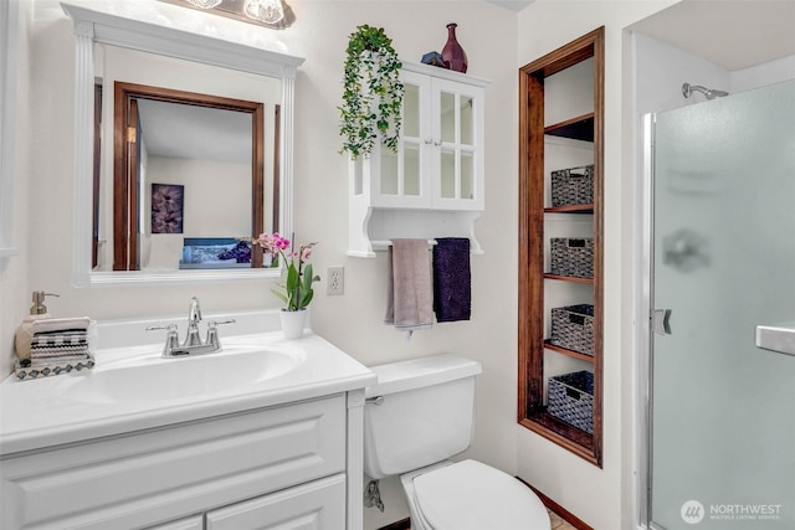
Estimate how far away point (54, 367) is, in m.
1.06
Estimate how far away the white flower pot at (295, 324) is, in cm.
142.7
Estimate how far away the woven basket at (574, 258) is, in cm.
191.0
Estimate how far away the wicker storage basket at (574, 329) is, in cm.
190.5
